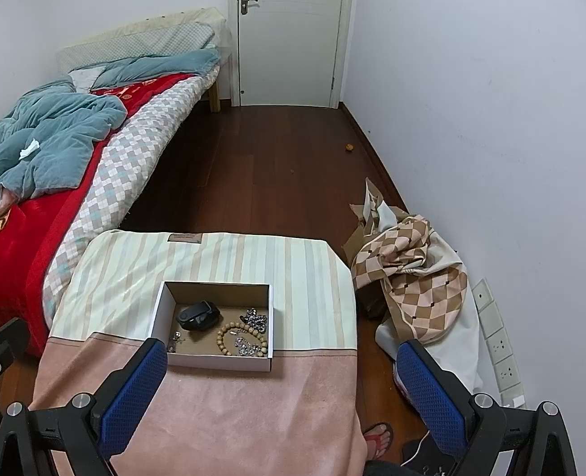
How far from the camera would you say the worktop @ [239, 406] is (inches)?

Approx. 13.6 inches.

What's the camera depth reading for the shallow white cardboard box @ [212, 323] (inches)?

Approx. 16.7 inches.

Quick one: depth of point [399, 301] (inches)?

Approx. 29.9 inches.

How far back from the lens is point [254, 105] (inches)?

Approx. 86.8 inches.

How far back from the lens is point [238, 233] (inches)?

Approx. 47.2 inches.

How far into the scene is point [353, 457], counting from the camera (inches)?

Approx. 12.2 inches.

